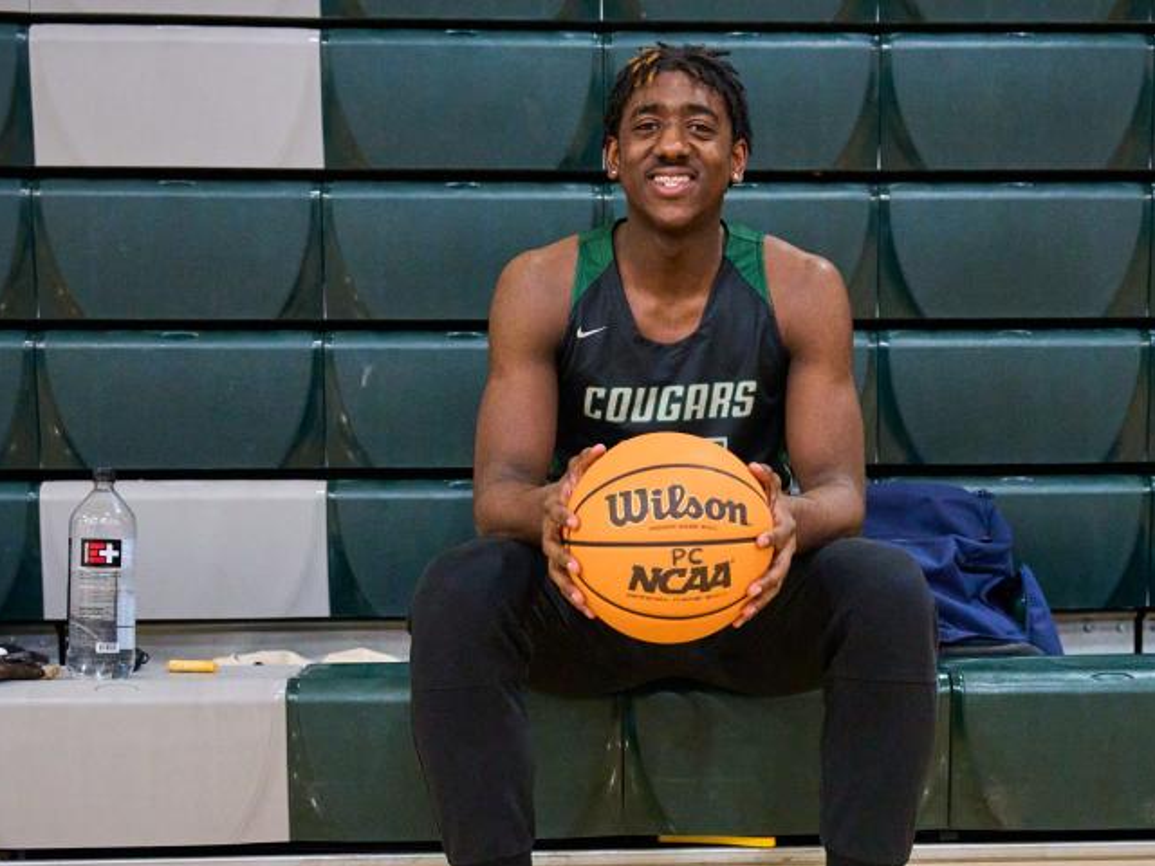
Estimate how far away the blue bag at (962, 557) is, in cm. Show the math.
Opposite edges: (870, 484), (1061, 652)
Physical span ≈ 40.7 cm
Span in the image = sqrt((1061 - 870)^2 + (652 - 484)^2) = 254 px
Focal length ≈ 1580 px
Depth = focal length * physical span / span in the image = 1580 * 40.7 / 254 = 253.2 cm
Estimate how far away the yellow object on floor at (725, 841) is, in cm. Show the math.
Opposite edges: (658, 840), (776, 843)
Physical span ≈ 15.8 cm
Span in the image = sqrt((776 - 658)^2 + (843 - 840)^2) = 118 px
Depth = focal length * physical span / span in the image = 1580 * 15.8 / 118 = 211.6 cm
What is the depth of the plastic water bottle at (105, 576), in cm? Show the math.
Opposite edges: (101, 472), (101, 679)
Physical span ≈ 31.6 cm
Span in the image = 679 - 472 = 207 px
Depth = focal length * physical span / span in the image = 1580 * 31.6 / 207 = 241.2 cm
